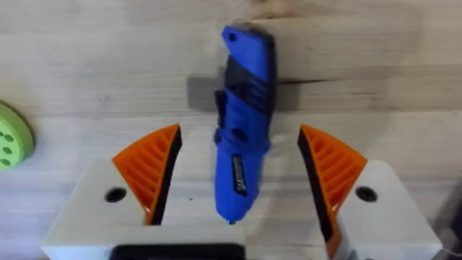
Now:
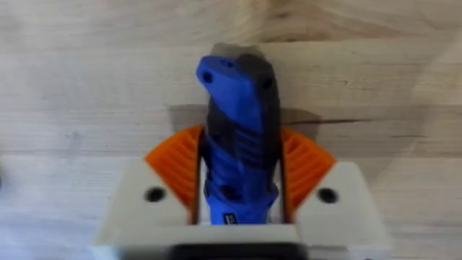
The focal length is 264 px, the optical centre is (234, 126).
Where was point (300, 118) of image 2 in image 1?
[280, 79]
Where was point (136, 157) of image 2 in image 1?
[152, 117]
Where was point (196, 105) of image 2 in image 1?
[202, 70]
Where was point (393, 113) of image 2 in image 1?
[348, 73]
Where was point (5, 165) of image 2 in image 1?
[43, 127]
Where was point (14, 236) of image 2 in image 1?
[36, 202]
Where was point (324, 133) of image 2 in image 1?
[300, 92]
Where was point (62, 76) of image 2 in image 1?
[102, 48]
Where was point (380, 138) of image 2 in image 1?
[341, 95]
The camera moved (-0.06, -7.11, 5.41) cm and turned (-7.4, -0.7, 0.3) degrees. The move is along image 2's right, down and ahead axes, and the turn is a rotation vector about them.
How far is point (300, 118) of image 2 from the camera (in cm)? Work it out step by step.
Same point in image 1: (280, 79)
Lens distortion: small
Without the rotation = (280, 79) rotated by (7.4, 0.7, -0.3) degrees = (285, 42)
Disparity in y = 42 − 118 = -76 px
Pixels from centre = 42 − 126 = -84 px
Depth = (focal length × move down − pixels from centre × move ahead) / disparity = (264 × (-7.11) − (-84) × 5.41) / (-76) = (-1877.04 − (-454.44)) / (-76) = -1422.6 / (-76) = 18.7 cm
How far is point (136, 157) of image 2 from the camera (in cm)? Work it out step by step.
Same point in image 1: (152, 117)
Lens distortion: small
Without the rotation = (152, 117) rotated by (7.4, 0.7, -0.3) degrees = (154, 83)
Disparity in y = 83 − 157 = -74 px
Pixels from centre = 83 − 126 = -43 px
Depth = (focal length × move down − pixels from centre × move ahead) / disparity = (264 × (-7.11) − (-43) × 5.41) / (-74) = (-1877.04 − (-232.63)) / (-74) = -1644.41 / (-74) = 22.2 cm
